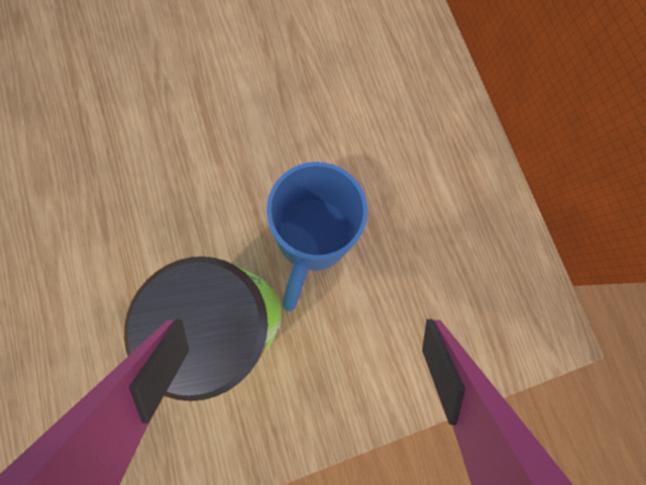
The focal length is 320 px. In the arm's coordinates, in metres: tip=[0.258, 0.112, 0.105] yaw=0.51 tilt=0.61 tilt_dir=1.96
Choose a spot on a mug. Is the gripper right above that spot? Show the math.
Mug: pixel (314, 219)
Where the gripper would land, going straight down: (303, 314)
Error right in the image ≈ 0.009 m
Error up in the image ≈ 0.084 m
Image right, in the arm's axes = (cos(yaw), sin(yaw)) = (cos(0.51), sin(0.51)) = (0.873, 0.488)
Image up, in the arm's axes = (-sin(yaw), cos(yaw)) = (-0.488, 0.873)
Move = error right × image right + error up × image up = 0.009 × (0.873, 0.488) + 0.084 × (-0.488, 0.873) = (-0.033, 0.078) m
New position = tip + move = (0.258, 0.112) + (-0.033, 0.078) = (0.225, 0.190) m
Length of the move = √((-0.033)² + 0.078²) = 0.085 m
Lined up (within 0.02 m)? 0.085 ≥ 0.02, so no
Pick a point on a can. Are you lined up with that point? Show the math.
Can: pixel (210, 321)
Where the gripper would land, going straight down: (303, 314)
Error right in the image ≈ -0.048 m
Error up in the image ≈ 0.002 m
Image right, in the arm's axes = (cos(yaw), sin(yaw)) = (cos(0.51), sin(0.51)) = (0.873, 0.488)
Image up, in the arm's axes = (-sin(yaw), cos(yaw)) = (-0.488, 0.873)
Move = error right × image right + error up × image up = -0.048 × (0.873, 0.488) + 0.002 × (-0.488, 0.873) = (-0.043, -0.022) m
New position = tip + move = (0.258, 0.112) + (-0.043, -0.022) = (0.215, 0.090) m
Length of the move = √((-0.043)² + (-0.022)²) = 0.048 m
Lined up (within 0.02 m)? 0.048 ≥ 0.02, so no
